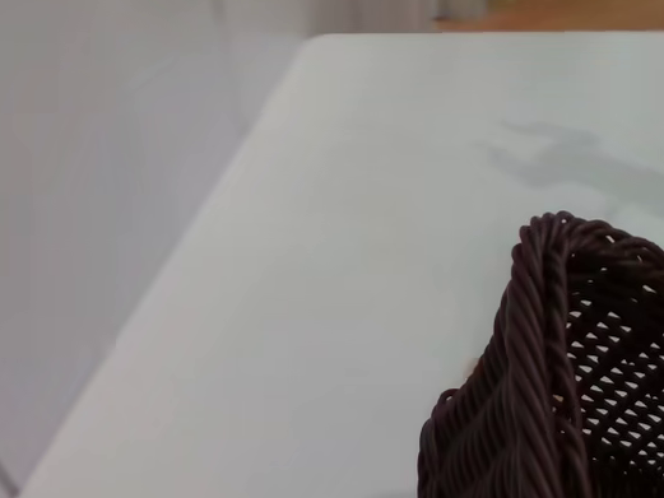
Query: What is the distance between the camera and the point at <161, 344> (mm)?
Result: 590 millimetres from the camera.
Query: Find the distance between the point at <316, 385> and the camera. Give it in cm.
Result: Somewhere near 53.8 centimetres.
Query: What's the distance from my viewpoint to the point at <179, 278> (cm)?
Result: 64.6 centimetres.
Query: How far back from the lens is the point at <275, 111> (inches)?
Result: 32.9 inches.
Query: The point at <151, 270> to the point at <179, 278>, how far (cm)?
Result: 3.1 centimetres
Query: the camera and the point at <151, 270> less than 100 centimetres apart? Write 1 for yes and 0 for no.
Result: 1
